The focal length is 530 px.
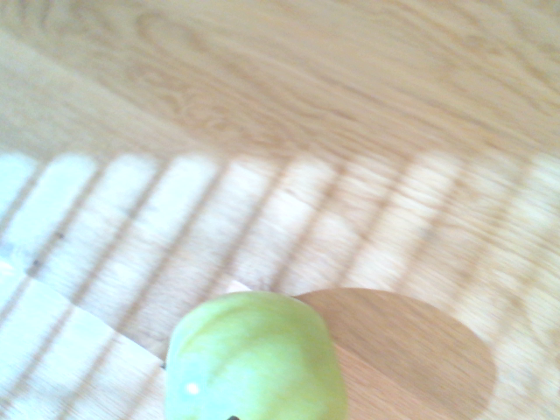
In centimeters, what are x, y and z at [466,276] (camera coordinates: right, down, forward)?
(8.7, 3.4, 25.2)

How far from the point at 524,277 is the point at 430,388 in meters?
0.07

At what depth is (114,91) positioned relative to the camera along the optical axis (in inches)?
10.43

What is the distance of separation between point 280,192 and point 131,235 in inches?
2.95

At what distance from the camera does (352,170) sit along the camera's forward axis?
0.26 meters

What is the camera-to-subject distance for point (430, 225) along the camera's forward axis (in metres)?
0.26

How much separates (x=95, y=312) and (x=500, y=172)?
20.5 cm

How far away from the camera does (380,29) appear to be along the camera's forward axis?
26.6 cm

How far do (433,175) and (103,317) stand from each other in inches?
6.77

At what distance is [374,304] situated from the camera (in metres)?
0.25

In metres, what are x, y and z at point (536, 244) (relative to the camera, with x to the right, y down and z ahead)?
(0.121, 0.019, 0.253)

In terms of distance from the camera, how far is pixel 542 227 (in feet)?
0.83

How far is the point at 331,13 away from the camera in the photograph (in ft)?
0.88

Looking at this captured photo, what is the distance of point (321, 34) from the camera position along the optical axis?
26.6 cm

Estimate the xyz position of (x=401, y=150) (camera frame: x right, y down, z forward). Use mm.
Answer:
(59, -27, 260)

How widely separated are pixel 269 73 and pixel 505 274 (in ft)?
0.49

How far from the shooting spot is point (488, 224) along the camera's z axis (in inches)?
10.05

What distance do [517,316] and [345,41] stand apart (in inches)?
6.11
